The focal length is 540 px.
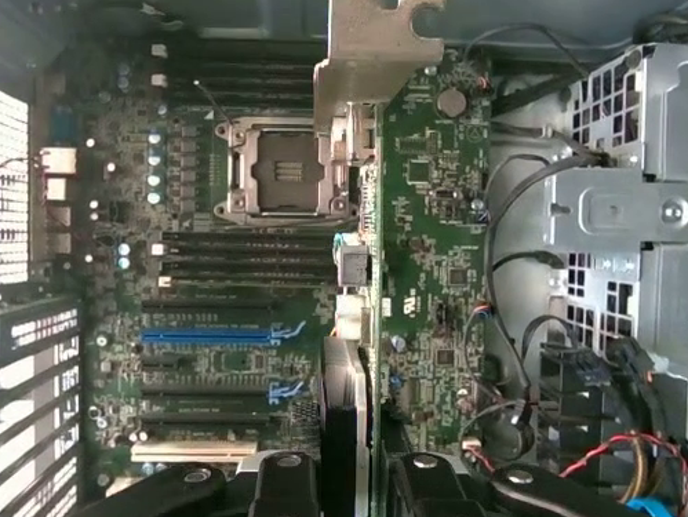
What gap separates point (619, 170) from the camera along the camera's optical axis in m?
0.315

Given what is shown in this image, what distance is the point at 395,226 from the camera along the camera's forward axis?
1.271 feet

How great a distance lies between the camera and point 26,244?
0.333 metres

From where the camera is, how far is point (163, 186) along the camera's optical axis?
37.4 cm

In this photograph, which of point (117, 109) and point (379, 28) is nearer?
point (379, 28)

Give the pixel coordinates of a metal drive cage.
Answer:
(656, 221)

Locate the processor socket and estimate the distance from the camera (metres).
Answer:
[276,173], 0.377 metres

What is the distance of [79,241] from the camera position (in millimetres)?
366

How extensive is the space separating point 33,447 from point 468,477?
11.72 inches

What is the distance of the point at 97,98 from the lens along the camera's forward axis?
0.369 m

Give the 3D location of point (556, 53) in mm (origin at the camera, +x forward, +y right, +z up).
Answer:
(387, 150, 146)

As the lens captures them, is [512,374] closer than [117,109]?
No

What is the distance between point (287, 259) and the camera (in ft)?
1.245

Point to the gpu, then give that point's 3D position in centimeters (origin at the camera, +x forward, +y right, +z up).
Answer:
(348, 372), at (14.3, 0.1, -3.0)

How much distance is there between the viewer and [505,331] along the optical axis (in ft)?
1.237

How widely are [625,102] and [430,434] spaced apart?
255 millimetres

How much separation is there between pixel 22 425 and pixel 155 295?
0.116 metres

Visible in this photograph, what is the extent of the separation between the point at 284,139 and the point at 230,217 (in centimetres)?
6.6

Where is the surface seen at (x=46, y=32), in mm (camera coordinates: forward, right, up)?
(299, -170, 129)

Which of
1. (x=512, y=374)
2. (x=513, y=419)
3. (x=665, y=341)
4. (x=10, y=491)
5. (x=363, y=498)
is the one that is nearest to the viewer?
(x=363, y=498)
